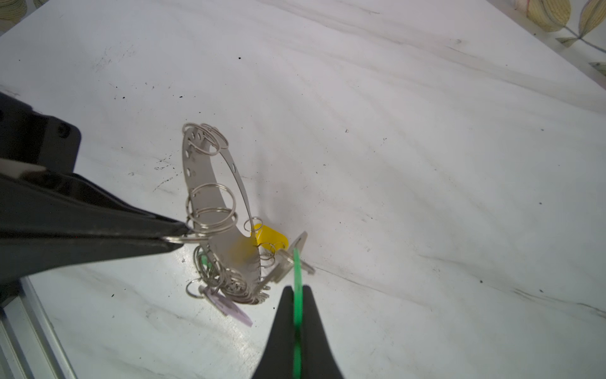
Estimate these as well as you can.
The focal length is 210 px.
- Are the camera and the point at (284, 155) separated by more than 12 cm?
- yes
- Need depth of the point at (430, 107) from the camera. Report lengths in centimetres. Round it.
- The point at (430, 107) sits about 28 cm away.
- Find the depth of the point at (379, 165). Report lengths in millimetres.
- Close to 270 mm.
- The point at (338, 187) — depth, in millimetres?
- Approximately 268 mm.
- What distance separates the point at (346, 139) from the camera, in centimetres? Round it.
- Around 28 cm.
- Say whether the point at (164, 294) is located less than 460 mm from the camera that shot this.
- yes
